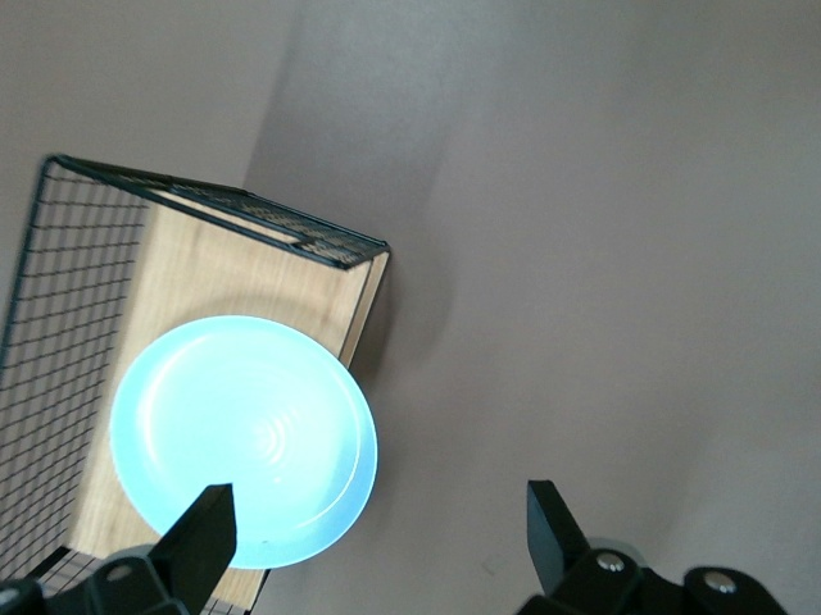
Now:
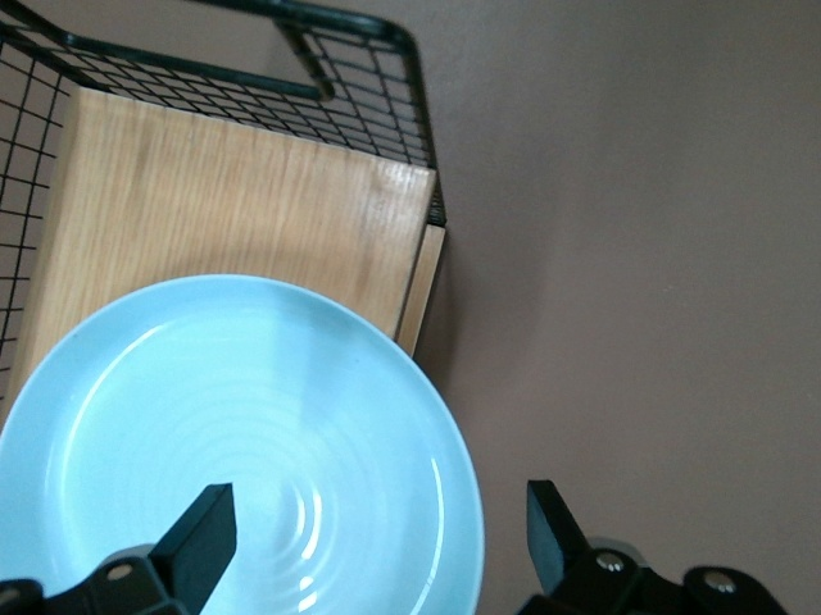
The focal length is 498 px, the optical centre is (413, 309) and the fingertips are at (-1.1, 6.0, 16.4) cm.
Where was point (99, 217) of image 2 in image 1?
[170, 265]
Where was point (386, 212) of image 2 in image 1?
[342, 283]
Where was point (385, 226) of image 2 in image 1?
[340, 291]
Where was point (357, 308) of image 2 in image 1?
[320, 335]
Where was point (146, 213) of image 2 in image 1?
[199, 266]
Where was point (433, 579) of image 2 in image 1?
[350, 478]
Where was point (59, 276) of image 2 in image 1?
[144, 297]
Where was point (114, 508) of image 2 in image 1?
[176, 431]
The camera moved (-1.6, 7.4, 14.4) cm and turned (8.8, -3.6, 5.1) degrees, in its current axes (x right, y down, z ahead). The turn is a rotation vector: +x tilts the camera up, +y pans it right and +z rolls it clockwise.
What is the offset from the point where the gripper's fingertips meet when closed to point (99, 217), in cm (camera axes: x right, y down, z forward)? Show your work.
Match in image 1: (170, 265)
Lens distortion: small
Corrected for the turn = (170, 265) rotated by (-8.8, 3.6, -5.1) degrees = (208, 362)
Shift in y = 362 - 217 = 145 px
Pixels from centre = 362 - 309 = 53 px
Depth = (focal length * move down - pixels from centre * move ahead) / shift = (498 * 7.4 - 53 * 14.4) / 145 = (3685.2 - 763.2) / 145 = 2922 / 145 = 20.2 cm
Right of the camera ≈ -12.9 cm
Down from the camera ≈ -3.8 cm
Offset = (right, down, depth) - fingertips = (-12.9, -3.8, 20.2) - (-1.1, 6.0, 16.4) = (-11.8, -9.8, 3.8) cm
Between the fingers? no
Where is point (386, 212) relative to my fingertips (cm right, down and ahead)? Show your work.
Match in image 1: (342, 283)
Lens distortion: small
Corrected for the turn = (342, 283) rotated by (-8.8, 3.6, -5.1) degrees = (375, 365)
Shift in y = 365 - 212 = 153 px
Pixels from centre = 365 - 309 = 56 px
Depth = (focal length * move down - pixels from centre * move ahead) / shift = (498 * 7.4 - 56 * 14.4) / 153 = (3685.2 - 806.4) / 153 = 2878.8 / 153 = 18.8 cm
Right of the camera = (x - centre x) * depth / focal length = (386 - 413) * 18.8 / 498 = -1.0 cm
Down from the camera = (y - centre y) * depth / focal length = (212 - 309) * 18.8 / 498 = -3.7 cm
Offset = (right, down, depth) - fingertips = (-1.0, -3.7, 18.8) - (-1.1, 6.0, 16.4) = (0.1, -9.7, 2.4) cm
Between the fingers? no
